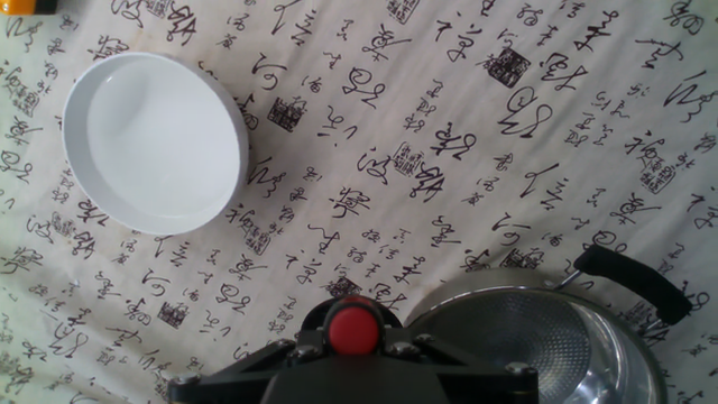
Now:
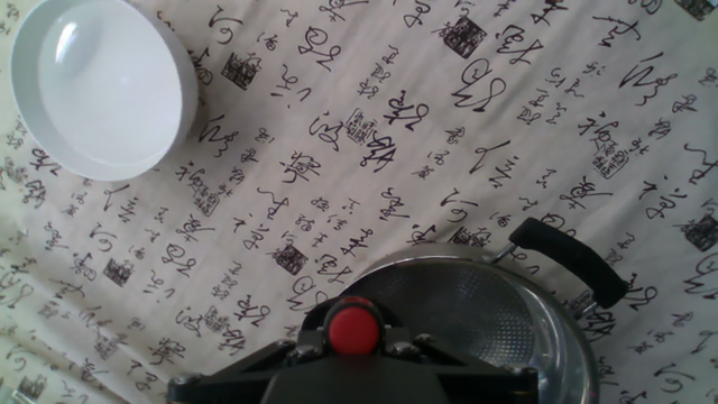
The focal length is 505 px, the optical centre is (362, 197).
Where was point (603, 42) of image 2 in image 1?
[646, 64]
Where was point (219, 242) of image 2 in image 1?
[272, 279]
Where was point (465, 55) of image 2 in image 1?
[509, 84]
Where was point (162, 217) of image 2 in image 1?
[214, 258]
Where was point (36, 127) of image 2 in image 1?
[90, 186]
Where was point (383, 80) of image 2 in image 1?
[428, 113]
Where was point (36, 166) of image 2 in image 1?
[83, 218]
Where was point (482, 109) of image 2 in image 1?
[530, 135]
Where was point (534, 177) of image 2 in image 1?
[584, 197]
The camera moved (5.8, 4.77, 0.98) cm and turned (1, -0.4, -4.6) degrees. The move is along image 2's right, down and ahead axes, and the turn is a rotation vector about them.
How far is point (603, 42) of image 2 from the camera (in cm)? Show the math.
Match in image 1: (646, 64)
Lens distortion: small
Without the rotation = (646, 64) rotated by (-1, 0.4, 4.6) degrees = (659, 96)
Shift in x = 659 - 603 = 56 px
Pixels from centre = 659 - 362 = 297 px
Depth = (focal length * move right - pixels from centre * move ahead) / shift = (505 * 5.8 - 297 * 0.98) / 56 = (2929 - 291.06) / 56 = 2637.94 / 56 = 47.1 cm
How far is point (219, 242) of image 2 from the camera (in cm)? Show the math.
Match in image 1: (272, 279)
Lens distortion: small
Without the rotation = (272, 279) rotated by (-1, 0.4, 4.6) degrees = (269, 281)
Shift in x = 269 - 219 = 50 px
Pixels from centre = 269 - 362 = -93 px
Depth = (focal length * move right - pixels from centre * move ahead) / shift = (505 * 5.8 - (-93) * 0.98) / 50 = (2929 - (-91.14)) / 50 = 3020.14 / 50 = 60.4 cm
